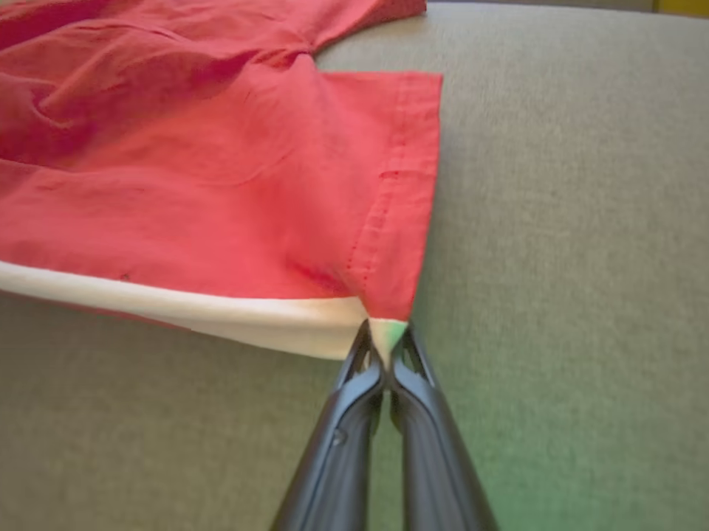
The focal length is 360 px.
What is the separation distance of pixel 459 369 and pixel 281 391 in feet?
0.237

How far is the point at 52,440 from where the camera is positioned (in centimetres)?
15.9

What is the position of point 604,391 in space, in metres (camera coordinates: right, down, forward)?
(0.092, 0.046, 0.123)

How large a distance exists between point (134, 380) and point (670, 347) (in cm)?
22.3

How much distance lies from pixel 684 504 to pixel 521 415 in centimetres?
5.7

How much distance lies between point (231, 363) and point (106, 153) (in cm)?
16.7

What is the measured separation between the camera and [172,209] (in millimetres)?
198

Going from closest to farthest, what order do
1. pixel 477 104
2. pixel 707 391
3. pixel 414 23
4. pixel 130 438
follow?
pixel 707 391, pixel 130 438, pixel 477 104, pixel 414 23

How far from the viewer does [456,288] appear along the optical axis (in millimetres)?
154

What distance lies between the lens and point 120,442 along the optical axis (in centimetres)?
15.2

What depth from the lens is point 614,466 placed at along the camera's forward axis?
4.36 inches

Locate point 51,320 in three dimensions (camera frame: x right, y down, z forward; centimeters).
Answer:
(-15.6, 2.8, 19.2)

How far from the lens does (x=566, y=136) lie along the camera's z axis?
0.191 metres

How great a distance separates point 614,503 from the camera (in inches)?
4.16

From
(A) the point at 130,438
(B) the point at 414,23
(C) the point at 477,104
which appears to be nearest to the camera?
(A) the point at 130,438

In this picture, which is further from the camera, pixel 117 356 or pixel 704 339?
pixel 117 356

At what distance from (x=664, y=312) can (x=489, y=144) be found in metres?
0.117

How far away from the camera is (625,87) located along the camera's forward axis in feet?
0.668

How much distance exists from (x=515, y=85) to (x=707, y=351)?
6.90 inches

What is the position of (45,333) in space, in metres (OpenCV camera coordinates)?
(-0.156, 0.035, 0.188)

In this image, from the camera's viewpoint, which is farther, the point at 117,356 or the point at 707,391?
the point at 117,356

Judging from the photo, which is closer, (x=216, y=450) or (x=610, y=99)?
(x=216, y=450)

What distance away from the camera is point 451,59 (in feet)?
0.797
